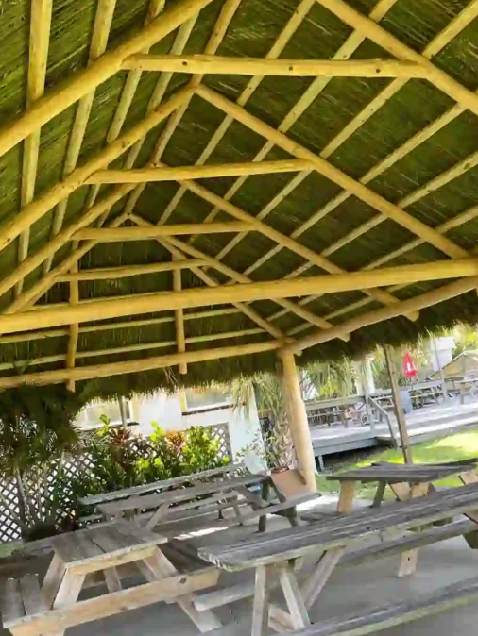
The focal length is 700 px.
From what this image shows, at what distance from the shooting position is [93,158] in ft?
16.7

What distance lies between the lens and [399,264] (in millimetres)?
7443

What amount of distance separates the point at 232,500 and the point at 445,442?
917 centimetres

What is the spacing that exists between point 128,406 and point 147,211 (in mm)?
5376

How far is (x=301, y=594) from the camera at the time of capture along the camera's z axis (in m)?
3.57

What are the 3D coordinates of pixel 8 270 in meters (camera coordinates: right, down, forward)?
(-2.02, -0.43, 6.23)

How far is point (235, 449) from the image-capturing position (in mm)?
12410

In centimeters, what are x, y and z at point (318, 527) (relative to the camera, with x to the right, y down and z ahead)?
(44, 113, 386)

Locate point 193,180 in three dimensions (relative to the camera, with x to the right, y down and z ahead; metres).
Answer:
(-0.48, -1.44, 7.22)

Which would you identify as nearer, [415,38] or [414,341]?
[415,38]

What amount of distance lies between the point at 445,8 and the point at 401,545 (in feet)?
10.4

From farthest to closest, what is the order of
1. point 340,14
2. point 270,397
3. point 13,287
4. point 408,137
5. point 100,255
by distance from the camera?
point 270,397, point 100,255, point 13,287, point 408,137, point 340,14

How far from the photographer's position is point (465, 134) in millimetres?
5139

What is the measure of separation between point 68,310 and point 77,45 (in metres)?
2.42

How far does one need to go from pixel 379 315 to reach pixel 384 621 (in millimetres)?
5401

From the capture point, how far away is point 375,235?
7.04 meters

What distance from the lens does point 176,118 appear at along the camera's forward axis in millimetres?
5995

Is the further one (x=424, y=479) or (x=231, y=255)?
(x=231, y=255)

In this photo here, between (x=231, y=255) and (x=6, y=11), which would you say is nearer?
(x=6, y=11)

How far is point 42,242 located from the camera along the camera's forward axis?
6320 millimetres

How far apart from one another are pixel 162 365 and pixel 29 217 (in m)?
4.77

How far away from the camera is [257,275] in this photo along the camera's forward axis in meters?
8.92

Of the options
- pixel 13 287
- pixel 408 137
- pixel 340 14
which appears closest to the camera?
pixel 340 14
